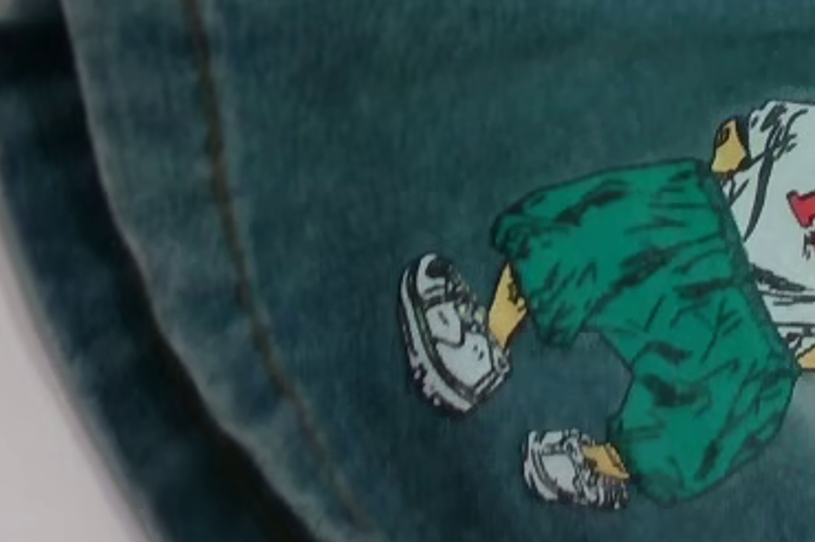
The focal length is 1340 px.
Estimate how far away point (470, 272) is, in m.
0.22
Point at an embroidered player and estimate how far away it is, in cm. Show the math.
Location: (712, 287)
Endpoints: (627, 171), (776, 433)
Apparent size = sqrt((776 - 627)^2 + (433 - 171)^2) = 301 px
Actual size: about 5.6 cm
Depth = focal length * actual size / apparent size = 1340 * 5.6 / 301 = 24.9 cm
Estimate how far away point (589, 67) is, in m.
0.25
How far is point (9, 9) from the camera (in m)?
0.18
